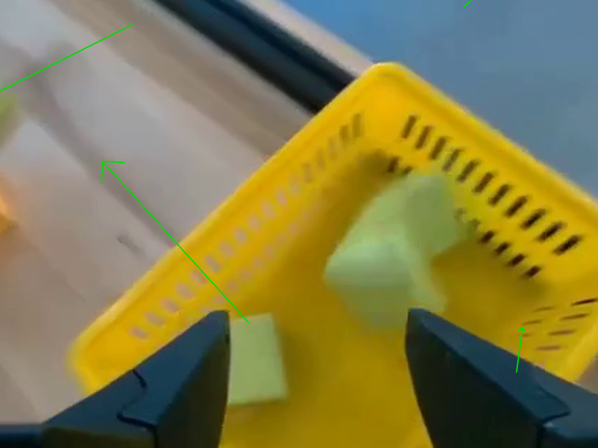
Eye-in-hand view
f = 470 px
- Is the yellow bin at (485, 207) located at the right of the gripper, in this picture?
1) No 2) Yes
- 2
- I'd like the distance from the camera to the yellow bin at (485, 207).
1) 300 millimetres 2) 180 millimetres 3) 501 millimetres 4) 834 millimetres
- 2
